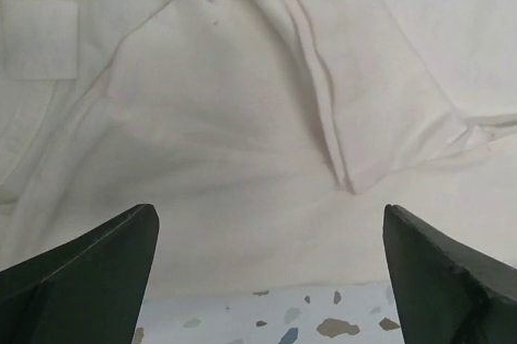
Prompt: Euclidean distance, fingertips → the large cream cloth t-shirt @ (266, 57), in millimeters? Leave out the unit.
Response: 89

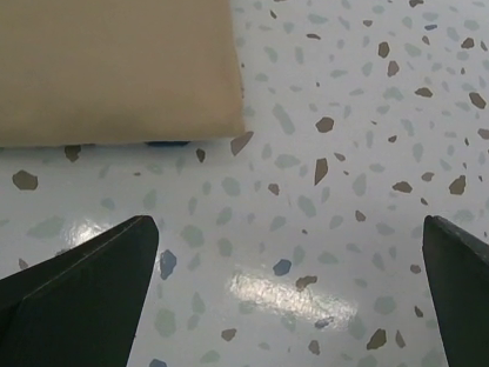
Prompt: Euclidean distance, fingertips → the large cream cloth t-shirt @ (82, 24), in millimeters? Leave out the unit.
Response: 281

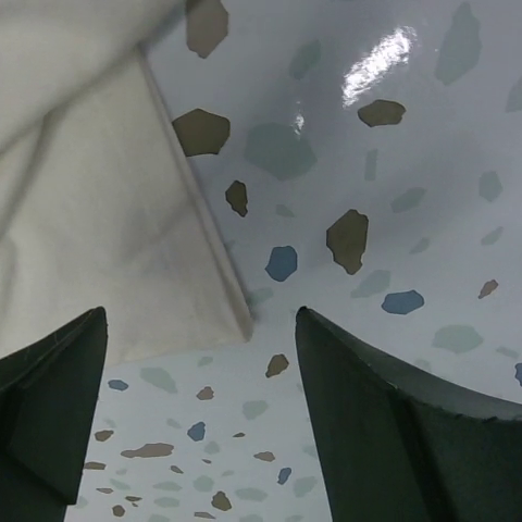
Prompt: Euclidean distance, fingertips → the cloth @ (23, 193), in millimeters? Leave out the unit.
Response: 81

